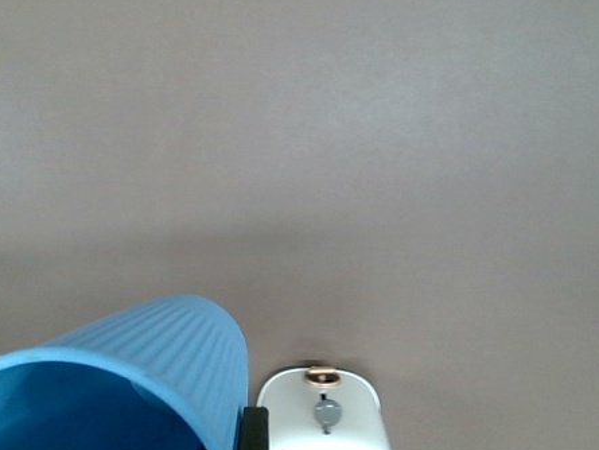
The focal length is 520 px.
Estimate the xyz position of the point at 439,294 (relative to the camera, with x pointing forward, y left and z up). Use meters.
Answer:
(0.570, -0.151, -0.075)

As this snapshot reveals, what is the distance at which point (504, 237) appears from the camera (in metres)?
0.560

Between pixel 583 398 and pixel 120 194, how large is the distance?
559mm

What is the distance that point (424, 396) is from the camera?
587 mm

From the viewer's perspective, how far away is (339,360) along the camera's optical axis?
0.583m

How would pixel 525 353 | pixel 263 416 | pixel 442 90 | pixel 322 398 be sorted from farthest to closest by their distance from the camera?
1. pixel 525 353
2. pixel 442 90
3. pixel 322 398
4. pixel 263 416

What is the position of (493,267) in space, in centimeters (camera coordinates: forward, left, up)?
(56.5, -20.7, -4.6)

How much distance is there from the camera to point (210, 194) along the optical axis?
1.841ft

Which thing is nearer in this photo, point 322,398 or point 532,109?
point 322,398

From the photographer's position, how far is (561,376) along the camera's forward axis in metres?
0.580

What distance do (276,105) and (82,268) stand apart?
0.282 metres

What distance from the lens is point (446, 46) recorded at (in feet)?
1.758

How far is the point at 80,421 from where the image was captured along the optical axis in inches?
7.12

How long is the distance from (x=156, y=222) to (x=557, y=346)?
1.508 feet

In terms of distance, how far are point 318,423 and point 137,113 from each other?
36.2 centimetres

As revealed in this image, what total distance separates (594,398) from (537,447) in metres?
0.084

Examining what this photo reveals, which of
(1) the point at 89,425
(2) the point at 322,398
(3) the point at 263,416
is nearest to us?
(3) the point at 263,416

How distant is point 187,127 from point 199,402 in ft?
1.526

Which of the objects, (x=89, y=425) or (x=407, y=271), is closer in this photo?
(x=89, y=425)

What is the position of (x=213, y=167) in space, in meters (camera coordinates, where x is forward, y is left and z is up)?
(0.557, 0.093, 0.061)

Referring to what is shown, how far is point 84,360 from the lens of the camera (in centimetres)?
11.6

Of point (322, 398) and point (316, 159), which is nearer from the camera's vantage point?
point (322, 398)

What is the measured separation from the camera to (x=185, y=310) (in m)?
0.176
